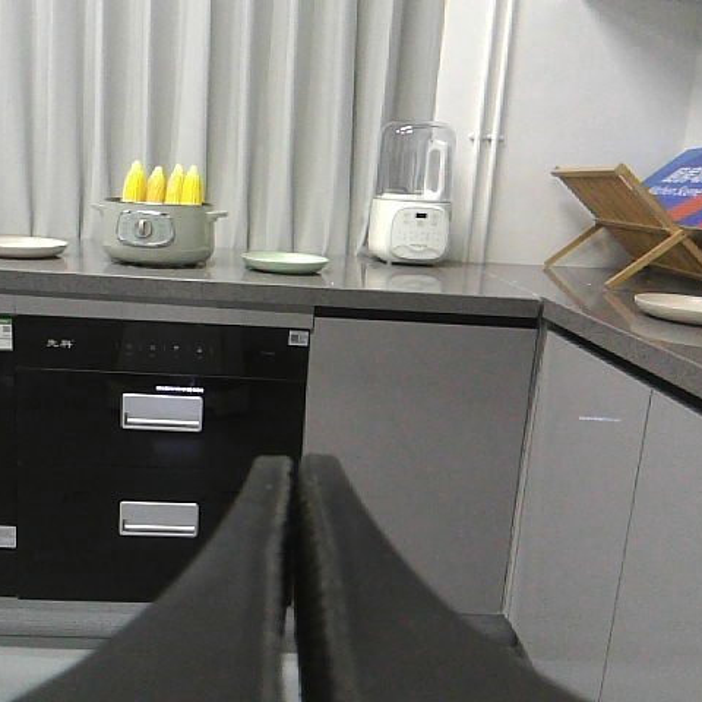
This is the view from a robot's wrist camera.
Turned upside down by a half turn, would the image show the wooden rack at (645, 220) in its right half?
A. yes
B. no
B
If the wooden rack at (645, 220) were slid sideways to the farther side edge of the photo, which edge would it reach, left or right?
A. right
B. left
B
